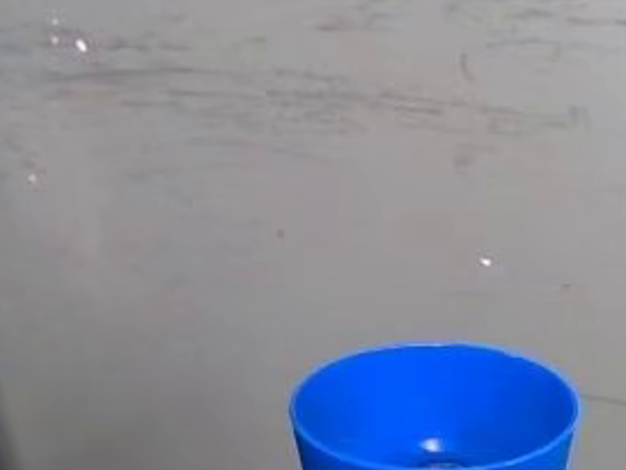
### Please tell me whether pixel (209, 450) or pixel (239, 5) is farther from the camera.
pixel (209, 450)

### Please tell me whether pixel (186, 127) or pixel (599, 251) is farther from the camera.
pixel (186, 127)

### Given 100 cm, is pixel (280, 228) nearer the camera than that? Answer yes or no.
yes

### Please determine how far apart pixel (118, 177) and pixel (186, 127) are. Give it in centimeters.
9.0

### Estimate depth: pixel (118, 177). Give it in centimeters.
74.0

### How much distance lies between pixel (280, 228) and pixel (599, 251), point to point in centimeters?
23.0

